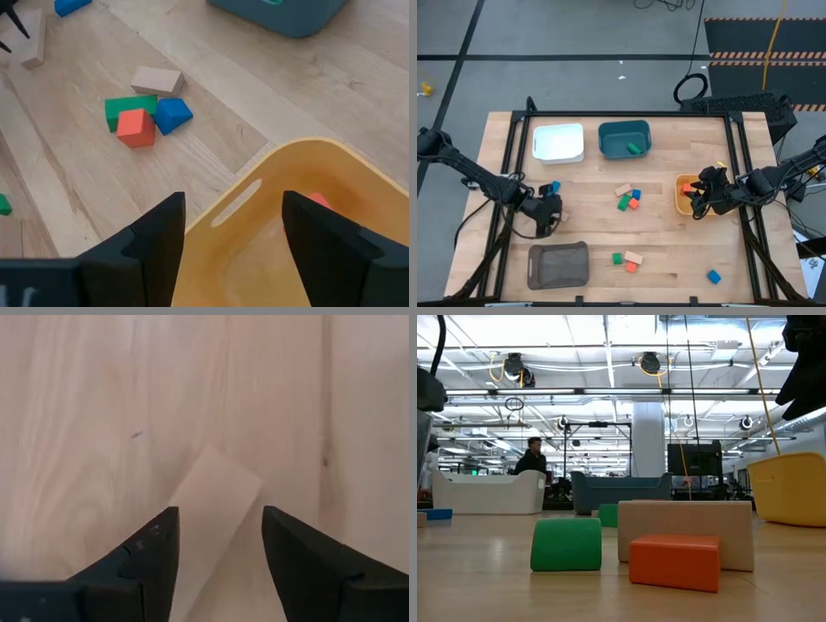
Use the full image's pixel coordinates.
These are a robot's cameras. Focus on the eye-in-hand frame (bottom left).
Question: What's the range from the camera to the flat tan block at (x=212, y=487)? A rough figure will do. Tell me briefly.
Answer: Roughly 13 cm.

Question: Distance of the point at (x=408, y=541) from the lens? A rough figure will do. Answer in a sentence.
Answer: The depth is 14 cm.

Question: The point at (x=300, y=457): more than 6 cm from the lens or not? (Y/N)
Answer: Y

